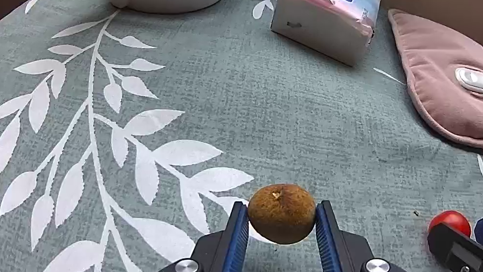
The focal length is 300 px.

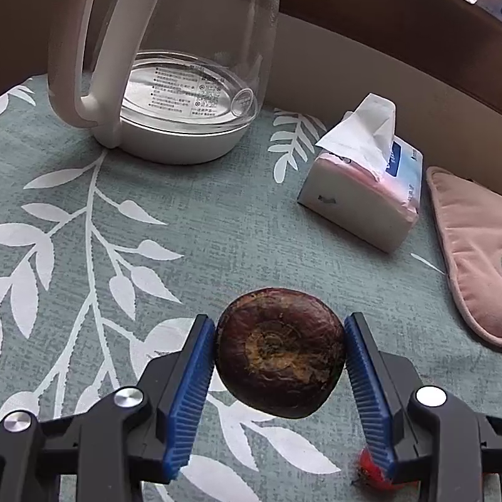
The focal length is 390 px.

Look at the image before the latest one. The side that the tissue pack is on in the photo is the right.
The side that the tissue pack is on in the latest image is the right.
